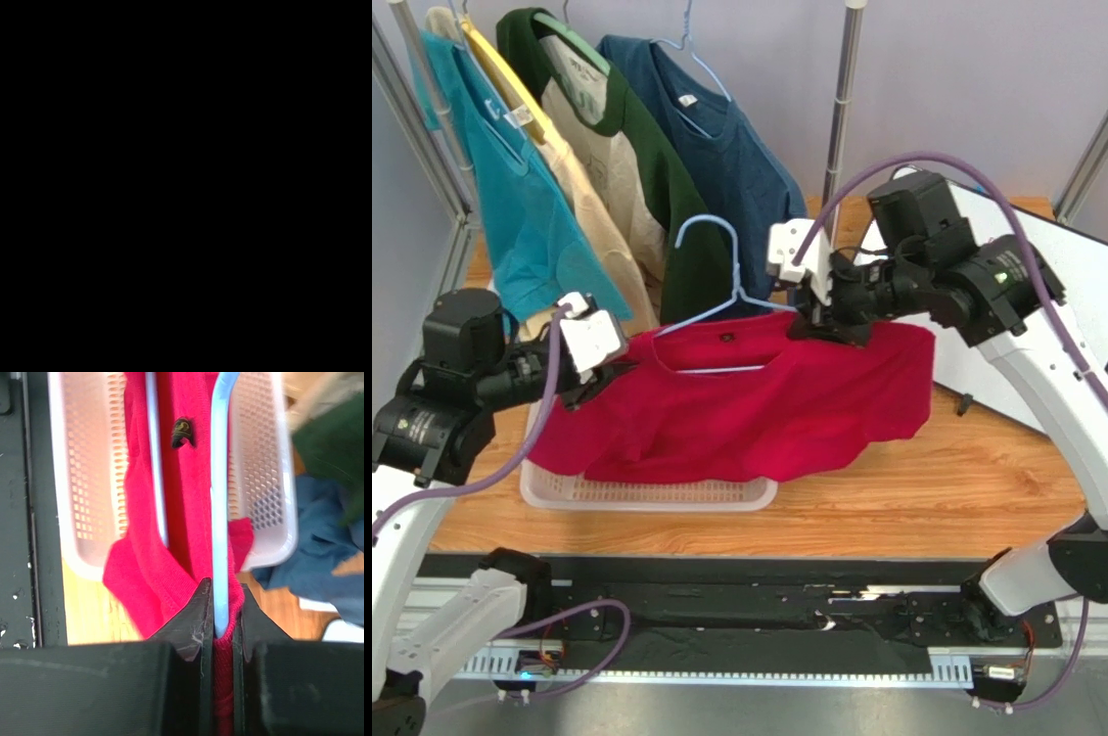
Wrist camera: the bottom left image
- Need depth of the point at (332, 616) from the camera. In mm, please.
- 474 millimeters.
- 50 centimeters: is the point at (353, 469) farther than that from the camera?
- No.
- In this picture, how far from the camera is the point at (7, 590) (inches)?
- 18.2 inches.
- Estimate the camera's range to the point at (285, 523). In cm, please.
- 38.2 centimeters.
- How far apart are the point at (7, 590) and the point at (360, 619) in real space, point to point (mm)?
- 436 millimeters.
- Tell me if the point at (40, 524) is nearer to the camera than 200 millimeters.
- No.
